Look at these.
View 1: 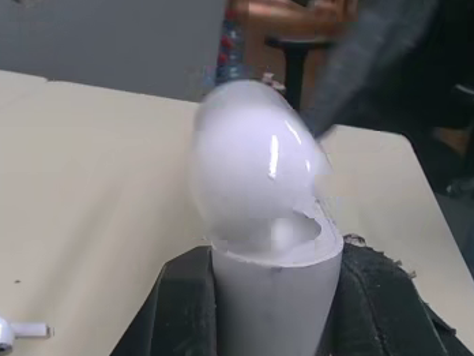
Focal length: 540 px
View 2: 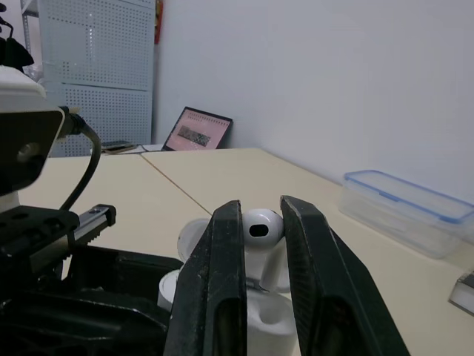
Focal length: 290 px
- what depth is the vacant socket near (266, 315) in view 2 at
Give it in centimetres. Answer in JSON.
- {"estimate_cm": 10.1}
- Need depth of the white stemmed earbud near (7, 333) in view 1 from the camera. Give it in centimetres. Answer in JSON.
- {"estimate_cm": 22.1}
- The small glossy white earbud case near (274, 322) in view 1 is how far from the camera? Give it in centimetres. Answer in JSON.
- {"estimate_cm": 7.5}
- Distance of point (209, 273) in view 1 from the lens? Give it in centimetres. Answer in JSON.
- {"estimate_cm": 8.0}
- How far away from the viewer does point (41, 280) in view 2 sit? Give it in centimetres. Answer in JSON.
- {"estimate_cm": 11.5}
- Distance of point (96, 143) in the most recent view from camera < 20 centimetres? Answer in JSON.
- {"estimate": true}
